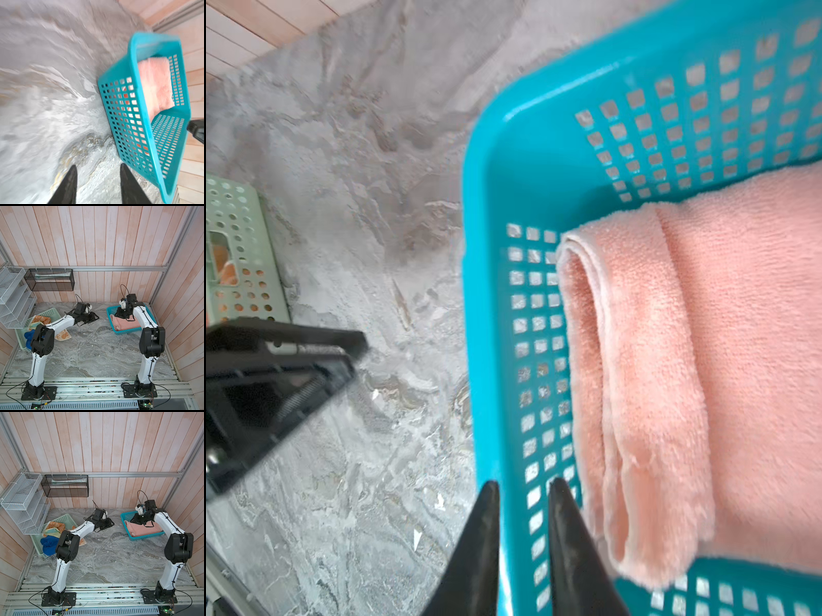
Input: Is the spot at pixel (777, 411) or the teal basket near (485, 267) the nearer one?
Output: teal basket near (485, 267)
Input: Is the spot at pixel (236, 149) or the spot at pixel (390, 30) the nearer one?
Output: spot at pixel (390, 30)
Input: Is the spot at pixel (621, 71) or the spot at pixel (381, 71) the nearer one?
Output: spot at pixel (621, 71)
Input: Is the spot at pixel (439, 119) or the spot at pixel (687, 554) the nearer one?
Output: spot at pixel (687, 554)
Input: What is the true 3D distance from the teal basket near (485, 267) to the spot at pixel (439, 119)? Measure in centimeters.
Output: 21.3
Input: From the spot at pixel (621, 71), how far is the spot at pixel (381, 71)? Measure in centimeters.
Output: 31.2
